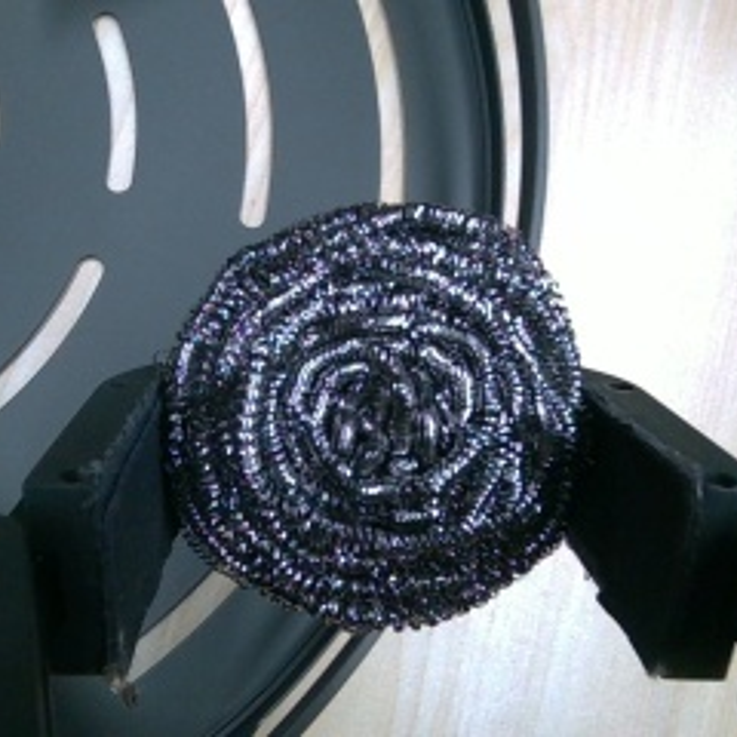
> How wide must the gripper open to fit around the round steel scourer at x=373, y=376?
roughly 4.5 cm
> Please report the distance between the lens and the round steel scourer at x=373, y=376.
roughly 6.9 cm
